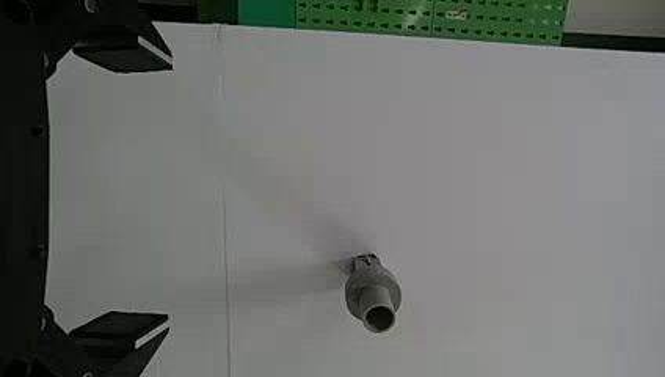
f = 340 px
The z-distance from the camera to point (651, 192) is 19 in.
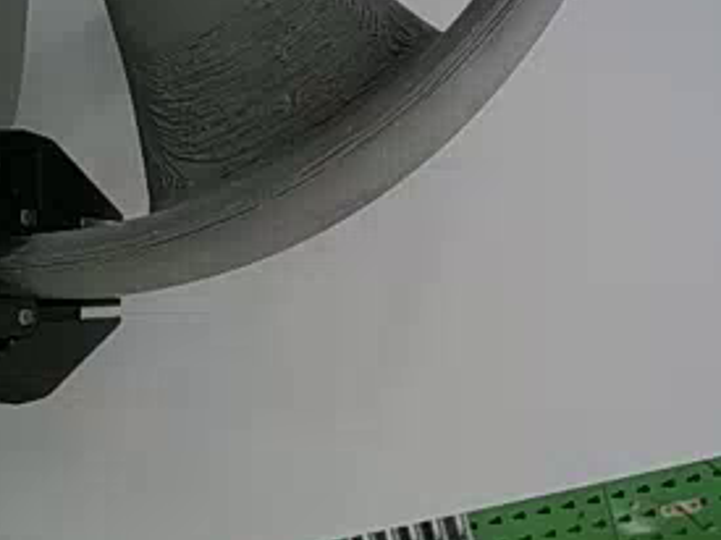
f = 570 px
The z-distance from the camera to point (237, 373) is 12 in.
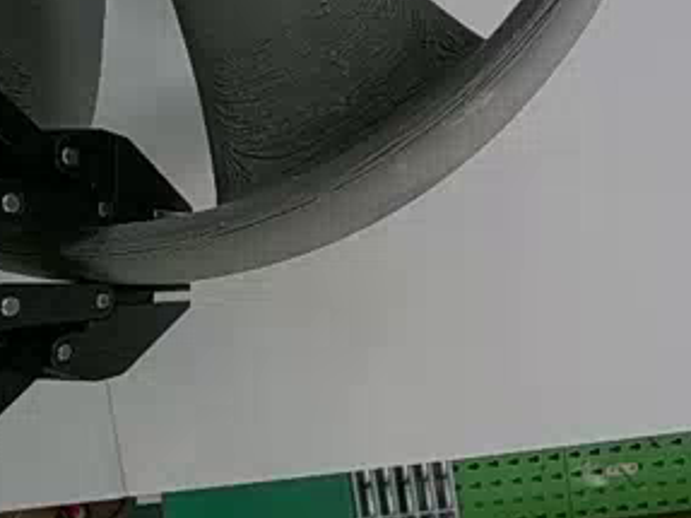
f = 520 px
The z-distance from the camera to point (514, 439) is 15 in.
